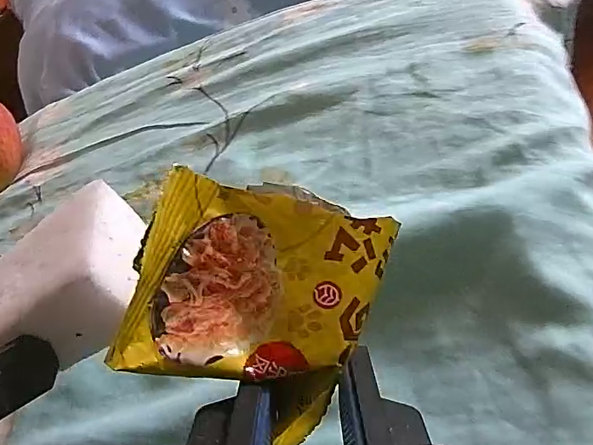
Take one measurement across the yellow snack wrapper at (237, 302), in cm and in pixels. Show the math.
Real size ≈ 4.5 cm
Edges: (138, 269), (355, 343)
Size in pixels = √((355 − 138)² + (343 − 269)²) = 229 px
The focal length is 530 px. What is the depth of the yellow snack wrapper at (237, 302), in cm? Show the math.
Depth = focal length × real size ÷ size in pixels = 530 × 4.5 ÷ 229 = 10.4 cm
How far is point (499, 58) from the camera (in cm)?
22.9
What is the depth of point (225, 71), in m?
0.34
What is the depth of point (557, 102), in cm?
20.2
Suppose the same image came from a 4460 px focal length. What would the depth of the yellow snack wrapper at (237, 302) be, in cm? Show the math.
Depth = focal length × real size ÷ size in pixels = 4460 × 4.5 ÷ 229 = 87.6 cm
